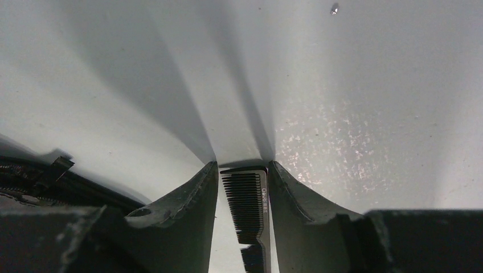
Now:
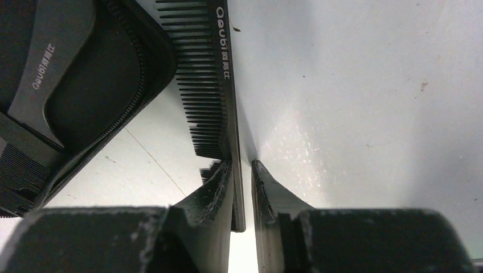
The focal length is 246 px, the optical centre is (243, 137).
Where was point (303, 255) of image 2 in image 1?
on the gripper
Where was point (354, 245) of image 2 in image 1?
on the gripper
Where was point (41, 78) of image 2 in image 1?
hidden
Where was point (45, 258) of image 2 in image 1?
on the gripper
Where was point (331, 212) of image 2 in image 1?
on the gripper
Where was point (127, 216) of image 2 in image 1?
on the gripper
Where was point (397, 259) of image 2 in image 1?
on the gripper
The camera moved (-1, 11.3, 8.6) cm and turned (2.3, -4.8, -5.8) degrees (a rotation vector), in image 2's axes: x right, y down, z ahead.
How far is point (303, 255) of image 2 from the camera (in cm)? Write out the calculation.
Same point in image 1: it moves with the camera, so can't triangulate
Depth ≈ 3.6 cm
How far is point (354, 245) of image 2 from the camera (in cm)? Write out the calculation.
Same point in image 1: it moves with the camera, so can't triangulate
Depth ≈ 3.1 cm
